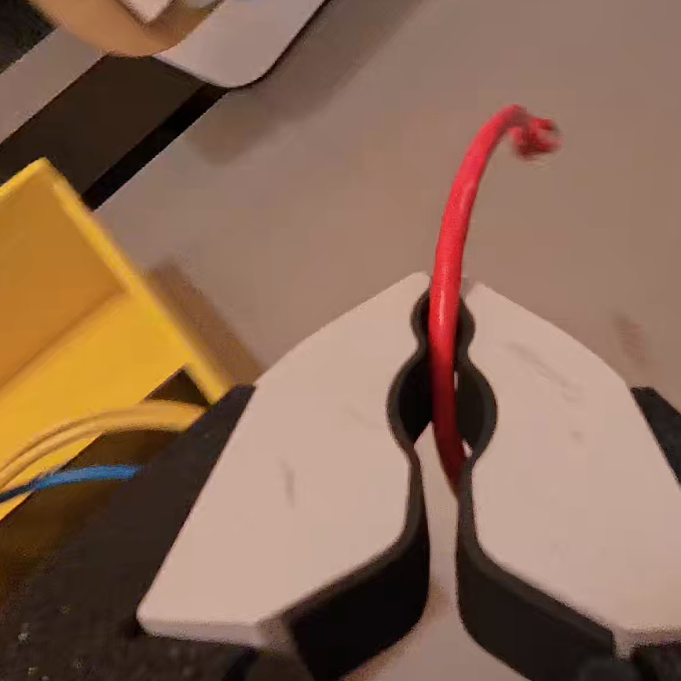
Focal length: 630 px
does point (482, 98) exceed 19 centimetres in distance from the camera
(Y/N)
Y
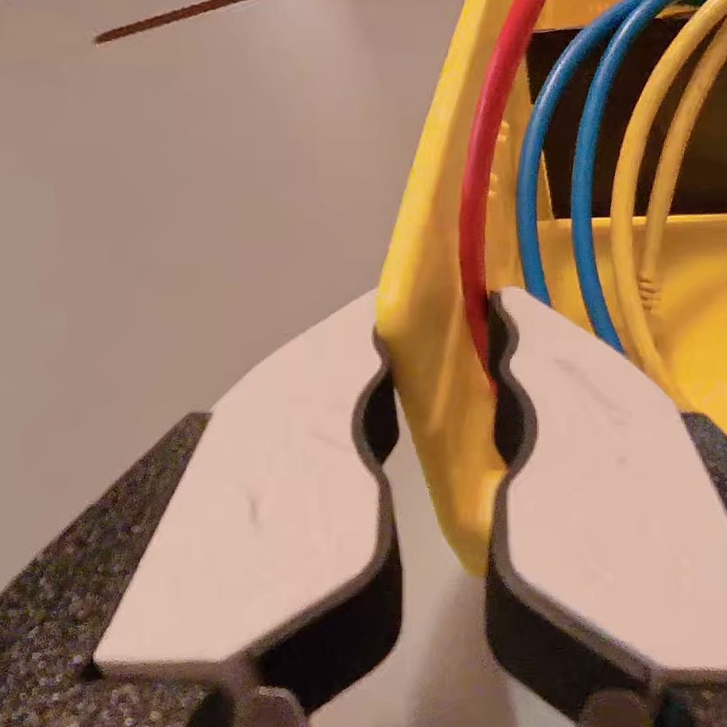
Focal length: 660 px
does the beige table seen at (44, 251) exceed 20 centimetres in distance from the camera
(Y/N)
Y
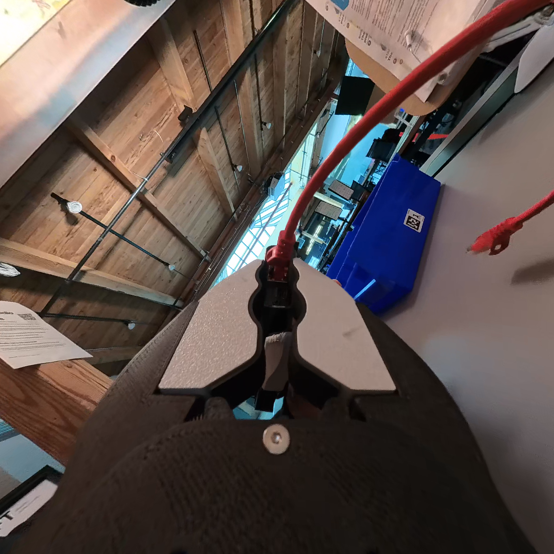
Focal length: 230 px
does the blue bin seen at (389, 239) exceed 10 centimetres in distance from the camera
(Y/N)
Y
